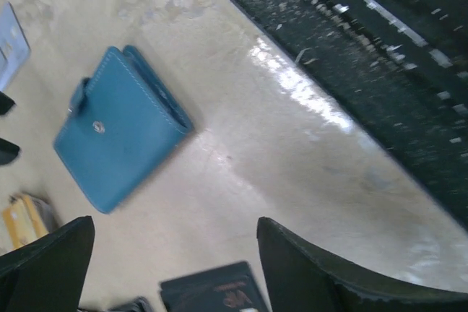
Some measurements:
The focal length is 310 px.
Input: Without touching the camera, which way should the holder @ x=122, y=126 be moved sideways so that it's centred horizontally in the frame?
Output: right
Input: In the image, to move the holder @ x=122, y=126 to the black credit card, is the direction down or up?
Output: down
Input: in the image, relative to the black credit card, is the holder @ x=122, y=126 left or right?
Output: left
